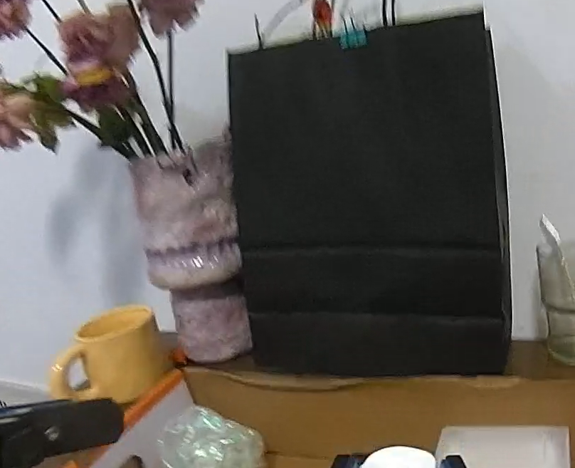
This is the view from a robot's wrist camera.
How far back from the lens is the translucent white case near (504, 461)? Use cm.
=> It's roughly 26.7cm from the lens.
Could you check which is nearer to the camera, the crinkled iridescent wrapper near (209, 450) or pixel (319, 163)?
=> Going with the crinkled iridescent wrapper near (209, 450).
How far is pixel (83, 229) from where the picture was taken? Use cm.
=> 81.0cm, roughly.
